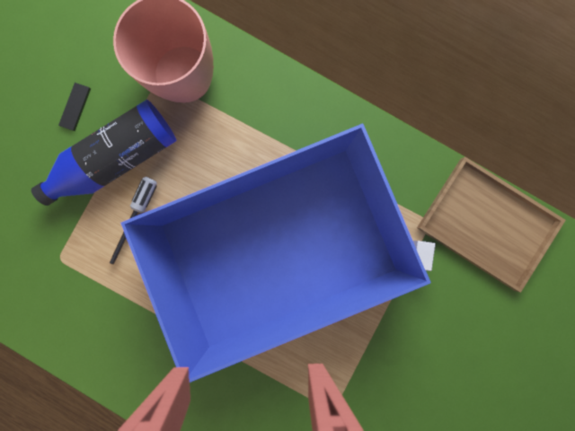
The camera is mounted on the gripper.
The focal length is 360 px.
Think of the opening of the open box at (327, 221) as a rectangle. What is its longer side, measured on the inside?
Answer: 283 millimetres
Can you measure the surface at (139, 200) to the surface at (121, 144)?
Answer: 81 millimetres
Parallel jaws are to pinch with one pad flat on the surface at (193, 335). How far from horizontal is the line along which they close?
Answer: 0°
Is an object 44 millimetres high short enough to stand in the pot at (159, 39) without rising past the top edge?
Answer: Yes
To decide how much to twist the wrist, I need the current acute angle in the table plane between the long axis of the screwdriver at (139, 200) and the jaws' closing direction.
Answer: 65°
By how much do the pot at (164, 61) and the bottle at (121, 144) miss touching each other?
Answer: 11 millimetres
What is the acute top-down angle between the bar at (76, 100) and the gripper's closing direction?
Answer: 70°
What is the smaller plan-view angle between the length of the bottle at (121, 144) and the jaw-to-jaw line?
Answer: 31°
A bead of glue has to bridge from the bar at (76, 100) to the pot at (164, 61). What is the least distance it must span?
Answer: 93 millimetres
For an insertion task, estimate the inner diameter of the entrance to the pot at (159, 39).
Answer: 105 millimetres
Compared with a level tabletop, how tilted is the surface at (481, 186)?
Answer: 0°
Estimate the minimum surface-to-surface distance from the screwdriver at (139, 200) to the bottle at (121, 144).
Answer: 18 millimetres
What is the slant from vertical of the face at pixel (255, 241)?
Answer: 90°
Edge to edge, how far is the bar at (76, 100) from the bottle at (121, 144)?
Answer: 43 millimetres
